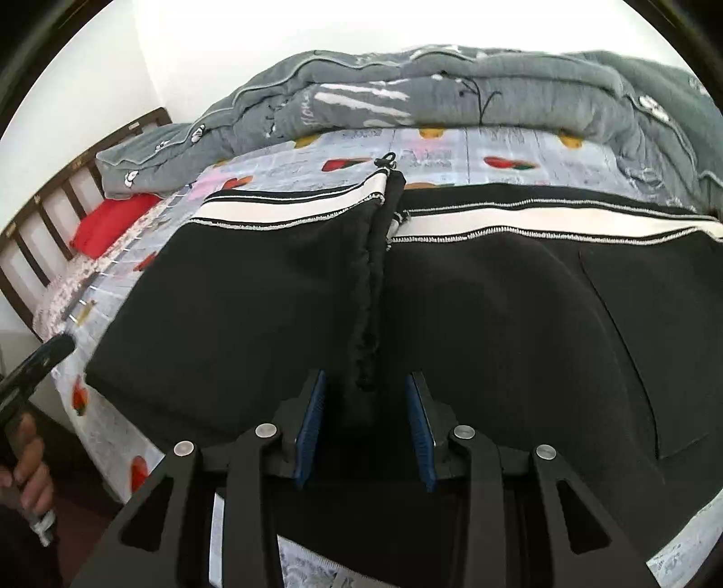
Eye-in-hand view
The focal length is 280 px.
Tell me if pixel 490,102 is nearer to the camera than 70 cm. Yes.
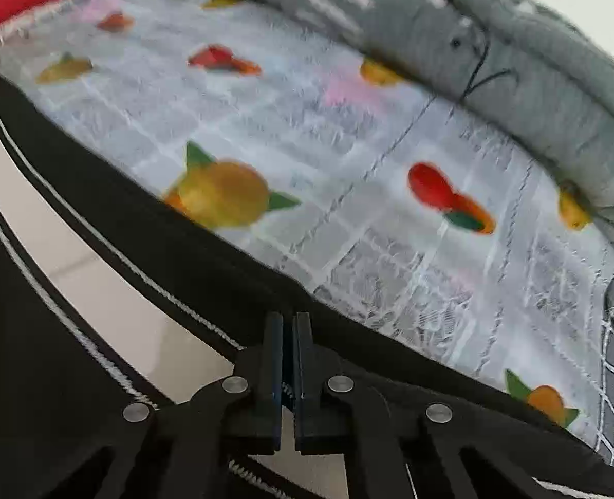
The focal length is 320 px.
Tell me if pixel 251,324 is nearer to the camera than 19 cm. Yes.
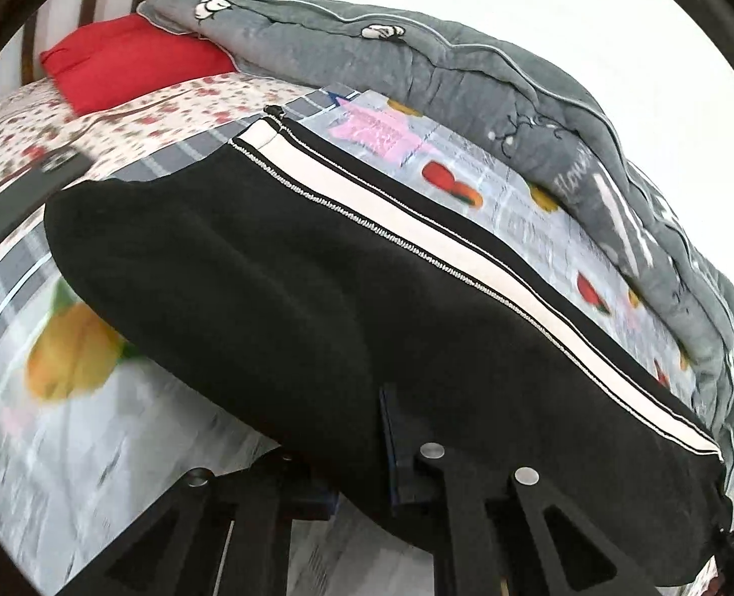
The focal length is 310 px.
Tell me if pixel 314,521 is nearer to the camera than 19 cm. Yes.
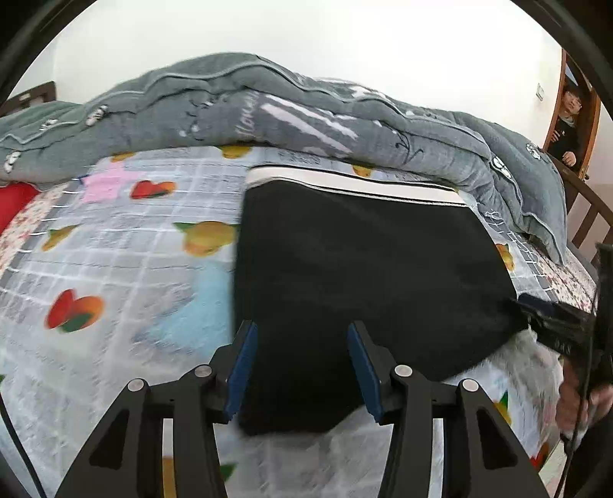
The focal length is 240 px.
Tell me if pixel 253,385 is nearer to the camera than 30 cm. Yes.
